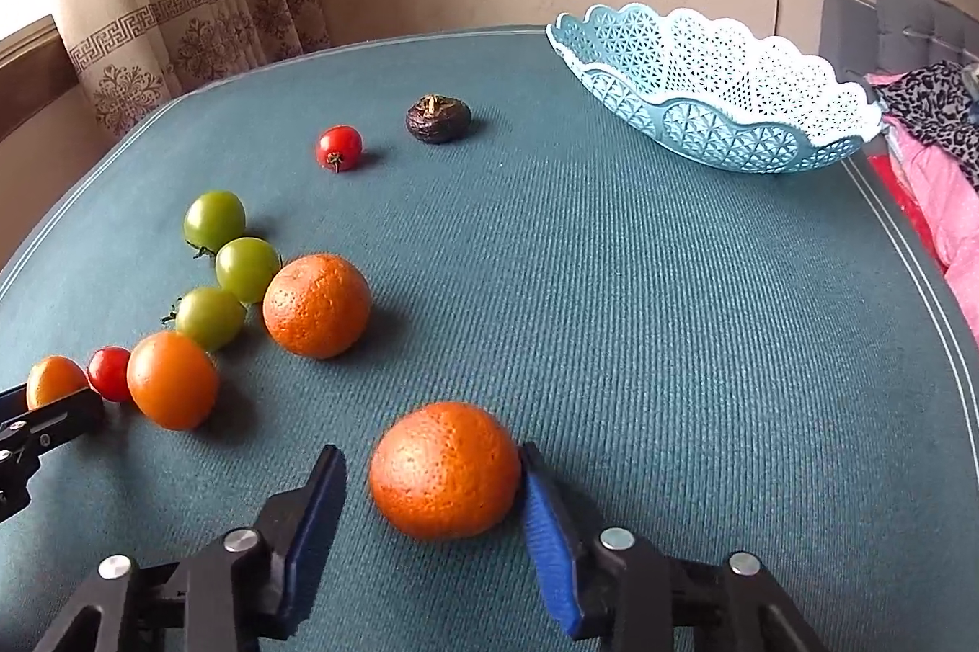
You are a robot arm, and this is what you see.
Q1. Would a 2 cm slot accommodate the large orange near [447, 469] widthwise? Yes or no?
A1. no

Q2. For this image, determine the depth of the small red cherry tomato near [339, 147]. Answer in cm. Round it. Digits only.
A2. 24

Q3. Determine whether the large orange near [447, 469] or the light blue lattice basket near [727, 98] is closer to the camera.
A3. large orange

